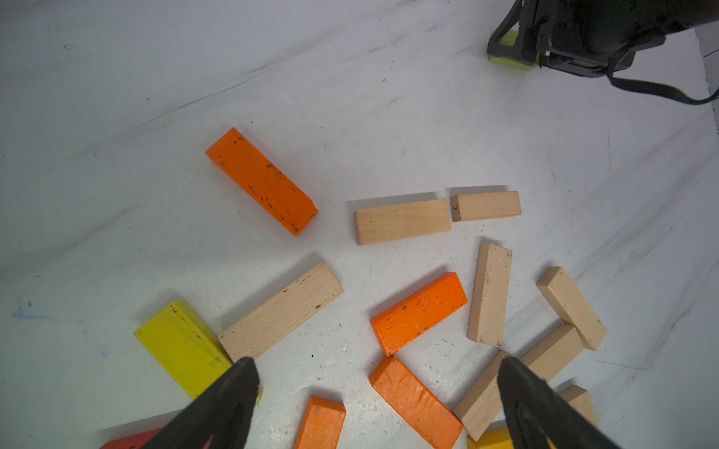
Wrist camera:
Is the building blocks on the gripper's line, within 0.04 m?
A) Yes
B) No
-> B
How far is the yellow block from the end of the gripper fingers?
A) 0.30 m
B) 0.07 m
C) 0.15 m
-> C
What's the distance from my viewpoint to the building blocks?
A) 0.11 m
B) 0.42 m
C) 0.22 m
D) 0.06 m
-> C
